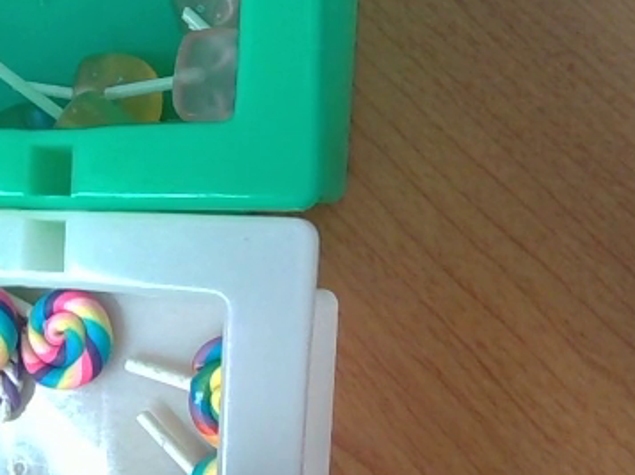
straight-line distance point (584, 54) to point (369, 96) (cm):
4
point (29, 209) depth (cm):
9
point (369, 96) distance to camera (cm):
16
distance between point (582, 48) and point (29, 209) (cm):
12
